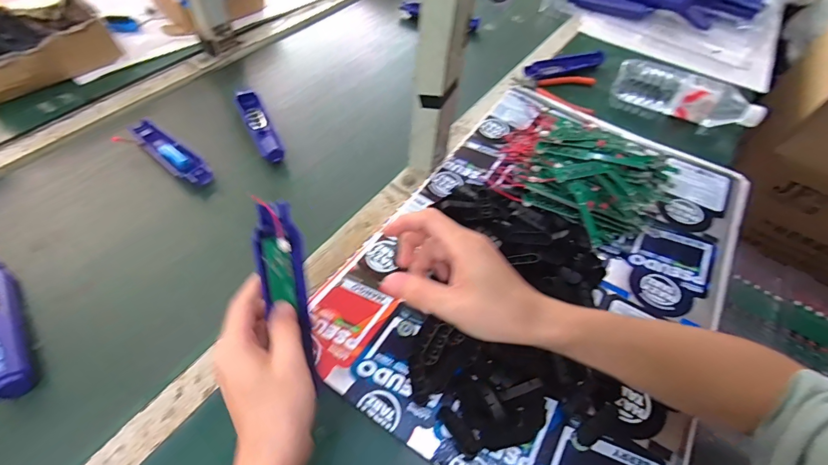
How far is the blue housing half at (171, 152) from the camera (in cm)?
55.2
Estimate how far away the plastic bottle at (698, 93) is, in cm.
66.3
